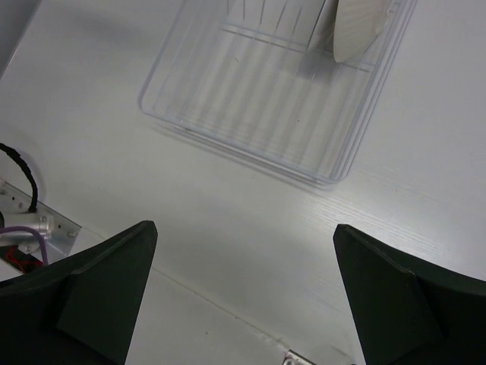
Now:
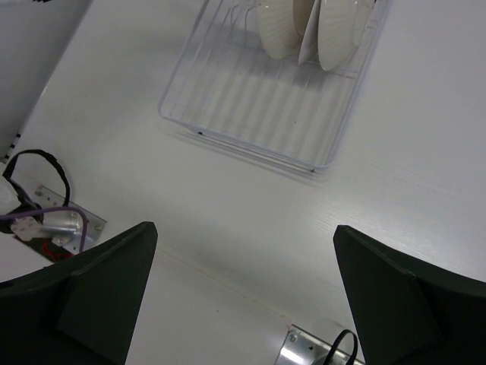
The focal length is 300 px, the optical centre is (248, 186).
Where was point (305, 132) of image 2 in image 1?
[310, 132]
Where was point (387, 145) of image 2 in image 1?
[403, 152]
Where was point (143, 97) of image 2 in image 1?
[123, 83]
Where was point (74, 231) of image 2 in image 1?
[44, 235]
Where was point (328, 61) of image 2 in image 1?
[342, 51]
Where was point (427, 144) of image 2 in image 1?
[448, 152]
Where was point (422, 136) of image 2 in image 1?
[444, 143]
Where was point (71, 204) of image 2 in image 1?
[39, 206]
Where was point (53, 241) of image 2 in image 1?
[19, 248]
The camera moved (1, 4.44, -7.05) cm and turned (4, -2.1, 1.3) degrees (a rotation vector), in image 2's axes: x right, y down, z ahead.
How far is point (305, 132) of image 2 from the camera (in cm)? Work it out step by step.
In image 1: (310, 132)
Lens distortion: small
With the camera's turn undone = (310, 132) rotated by (-4, 2.1, -1.3) degrees = (320, 152)
Shift in y = 152 - 132 = 20 px
Pixels from centre = 152 - 186 = -34 px
Depth = (focal length × move down - pixels from centre × move ahead) / shift = (300 × 4.44 - (-34) × (-7.05)) / 20 = (1332 - 239.7) / 20 = 1092.3 / 20 = 54.6 cm
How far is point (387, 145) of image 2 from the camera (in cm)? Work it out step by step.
In image 1: (403, 152)
Lens distortion: small
With the camera's turn undone = (403, 152) rotated by (-4, 2.1, -1.3) degrees = (416, 169)
Shift in x = 416 - 387 = 29 px
Pixels from centre = 416 - 248 = 168 px
Depth = (focal length × move right - pixels from centre × move ahead) / shift = (300 × 1 - 168 × (-7.05)) / 29 = (300 - (-1184.4)) / 29 = 1484.4 / 29 = 51.2 cm
